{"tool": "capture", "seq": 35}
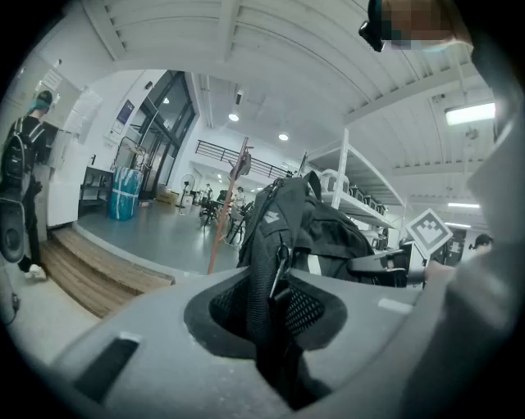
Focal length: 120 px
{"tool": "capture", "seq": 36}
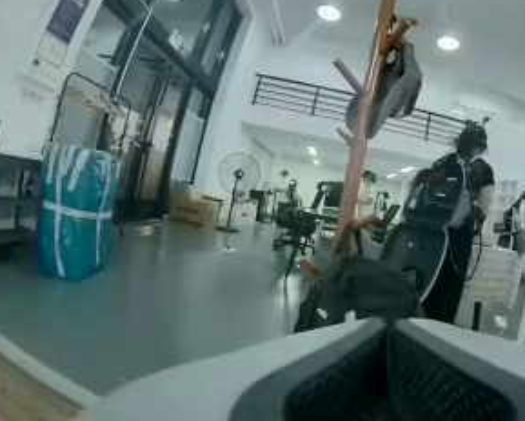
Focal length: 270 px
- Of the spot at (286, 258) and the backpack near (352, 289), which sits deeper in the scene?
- The spot at (286, 258).
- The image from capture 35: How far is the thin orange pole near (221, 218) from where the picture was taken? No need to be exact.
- 1.0 m.
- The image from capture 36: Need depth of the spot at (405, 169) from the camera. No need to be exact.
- 5.6 m.
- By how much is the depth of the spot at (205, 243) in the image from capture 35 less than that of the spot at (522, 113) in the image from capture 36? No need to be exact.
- 2.1 m.
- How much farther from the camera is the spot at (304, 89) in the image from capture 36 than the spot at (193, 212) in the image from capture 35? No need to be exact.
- 1.8 m.
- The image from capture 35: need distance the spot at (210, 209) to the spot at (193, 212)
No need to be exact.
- 1.0 m.
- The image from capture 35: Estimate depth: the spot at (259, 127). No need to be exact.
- 5.7 m.
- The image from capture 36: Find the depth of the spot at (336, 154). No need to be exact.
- 6.1 m.
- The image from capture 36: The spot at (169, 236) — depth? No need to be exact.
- 4.0 m.
